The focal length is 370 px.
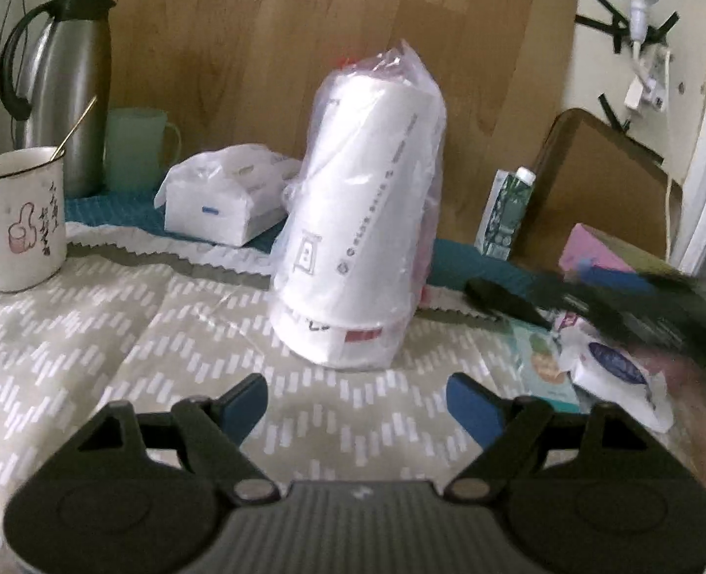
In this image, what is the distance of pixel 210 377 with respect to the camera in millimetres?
171

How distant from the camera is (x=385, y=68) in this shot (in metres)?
0.155

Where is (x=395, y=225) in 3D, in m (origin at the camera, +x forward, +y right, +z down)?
(0.173, 0.020, -0.030)

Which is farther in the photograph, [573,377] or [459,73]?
[459,73]

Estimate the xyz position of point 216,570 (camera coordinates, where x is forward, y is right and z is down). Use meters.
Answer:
(0.037, -0.019, 0.039)

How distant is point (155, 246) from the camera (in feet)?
0.871

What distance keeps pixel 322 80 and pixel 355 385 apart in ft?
1.276

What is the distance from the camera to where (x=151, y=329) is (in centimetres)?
18.6

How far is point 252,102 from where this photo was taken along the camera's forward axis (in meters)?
0.422

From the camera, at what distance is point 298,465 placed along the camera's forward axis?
142 millimetres

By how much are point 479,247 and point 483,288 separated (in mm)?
191

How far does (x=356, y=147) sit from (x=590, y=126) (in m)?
0.506

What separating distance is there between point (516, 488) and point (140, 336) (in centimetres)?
19.3

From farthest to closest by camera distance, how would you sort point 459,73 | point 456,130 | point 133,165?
point 456,130 → point 459,73 → point 133,165

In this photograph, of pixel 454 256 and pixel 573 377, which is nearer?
pixel 573 377

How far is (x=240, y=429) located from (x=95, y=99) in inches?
10.28

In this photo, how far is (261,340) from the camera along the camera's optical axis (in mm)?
206

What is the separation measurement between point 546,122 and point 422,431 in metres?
0.490

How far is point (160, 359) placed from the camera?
0.170 metres

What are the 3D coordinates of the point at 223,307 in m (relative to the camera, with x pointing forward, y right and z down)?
(0.224, -0.083, 0.013)

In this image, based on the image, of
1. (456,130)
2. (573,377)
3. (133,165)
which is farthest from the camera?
(456,130)

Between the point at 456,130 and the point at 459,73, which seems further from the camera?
the point at 456,130

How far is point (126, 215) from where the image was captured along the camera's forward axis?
30.9cm
